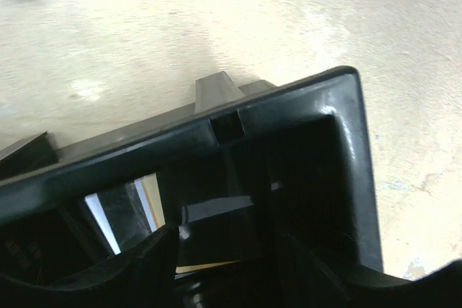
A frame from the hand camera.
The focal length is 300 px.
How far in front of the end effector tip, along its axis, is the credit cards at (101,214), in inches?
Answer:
That'd be 0.5 inches.
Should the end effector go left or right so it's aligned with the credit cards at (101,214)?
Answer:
Left, no doubt.
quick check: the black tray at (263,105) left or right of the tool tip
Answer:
Right, I think.
